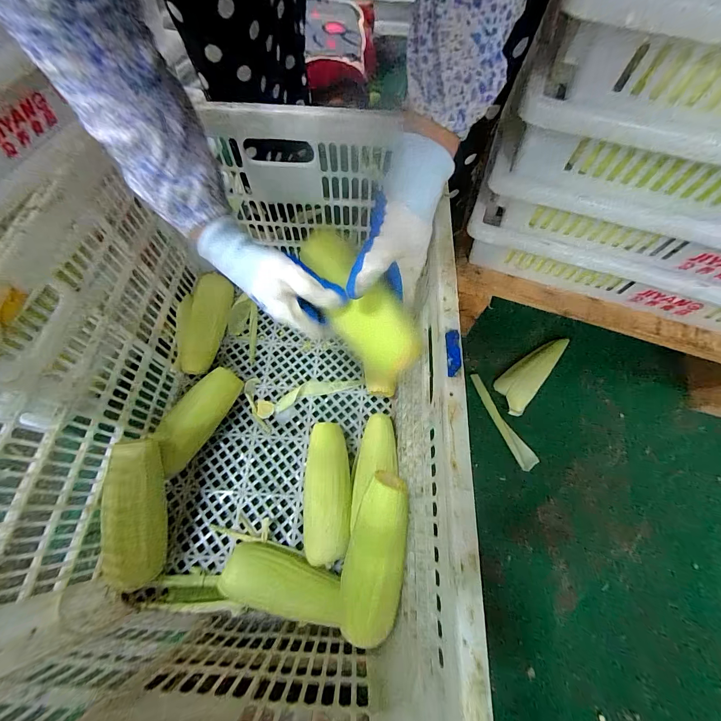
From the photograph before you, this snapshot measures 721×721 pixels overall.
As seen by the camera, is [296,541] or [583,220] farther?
[296,541]

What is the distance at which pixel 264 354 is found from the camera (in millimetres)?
594

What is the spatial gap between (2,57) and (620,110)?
2.013ft

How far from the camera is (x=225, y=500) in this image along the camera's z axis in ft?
1.606

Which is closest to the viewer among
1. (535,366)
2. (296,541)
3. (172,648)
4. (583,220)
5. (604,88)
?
(604,88)

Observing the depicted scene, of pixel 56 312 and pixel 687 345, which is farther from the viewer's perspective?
pixel 687 345

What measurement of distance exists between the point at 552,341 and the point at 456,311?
0.452m

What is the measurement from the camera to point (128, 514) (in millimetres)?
393

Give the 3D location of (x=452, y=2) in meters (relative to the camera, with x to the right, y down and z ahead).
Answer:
(0.065, -0.254, 0.225)

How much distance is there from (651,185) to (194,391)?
631 millimetres

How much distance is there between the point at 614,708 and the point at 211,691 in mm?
522

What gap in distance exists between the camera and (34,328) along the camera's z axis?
315mm

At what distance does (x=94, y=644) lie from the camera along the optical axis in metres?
0.331

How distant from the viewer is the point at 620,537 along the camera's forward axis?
0.498 meters

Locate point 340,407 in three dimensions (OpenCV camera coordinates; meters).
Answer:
(-0.034, 0.082, 0.551)

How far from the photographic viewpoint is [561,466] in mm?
560

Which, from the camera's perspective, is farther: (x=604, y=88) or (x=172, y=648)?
(x=172, y=648)

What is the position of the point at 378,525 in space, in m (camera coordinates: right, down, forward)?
(0.020, 0.177, 0.339)

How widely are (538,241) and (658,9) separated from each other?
0.225m

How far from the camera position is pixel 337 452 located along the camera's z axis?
0.475 metres

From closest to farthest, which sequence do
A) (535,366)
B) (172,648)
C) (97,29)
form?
(97,29), (172,648), (535,366)

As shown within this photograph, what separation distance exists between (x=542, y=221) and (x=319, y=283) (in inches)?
12.22

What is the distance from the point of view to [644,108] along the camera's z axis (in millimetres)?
284
